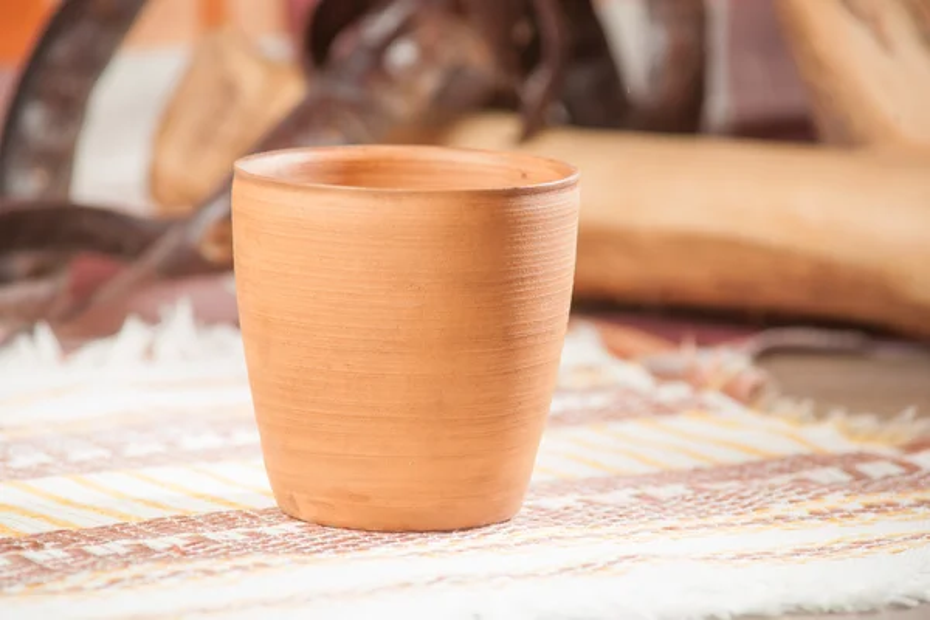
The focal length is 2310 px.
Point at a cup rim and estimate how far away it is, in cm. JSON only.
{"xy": [422, 151], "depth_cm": 65.2}
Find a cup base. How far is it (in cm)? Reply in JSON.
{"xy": [399, 515], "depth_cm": 60.0}
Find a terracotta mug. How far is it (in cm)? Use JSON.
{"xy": [403, 326], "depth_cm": 58.3}
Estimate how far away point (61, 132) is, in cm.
95.7
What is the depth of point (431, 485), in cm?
59.8
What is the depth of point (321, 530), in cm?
60.4
